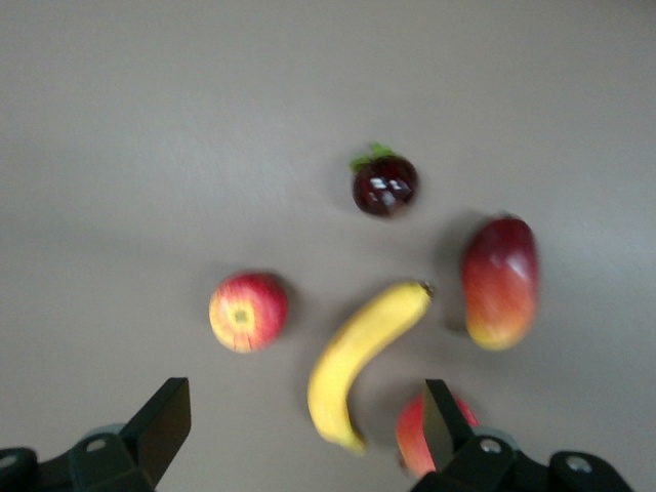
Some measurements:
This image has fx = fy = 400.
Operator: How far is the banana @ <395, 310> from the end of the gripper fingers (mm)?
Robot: About 220 mm.
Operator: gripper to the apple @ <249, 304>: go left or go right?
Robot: Left.
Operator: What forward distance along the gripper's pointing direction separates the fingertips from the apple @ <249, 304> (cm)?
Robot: About 19.1 cm.
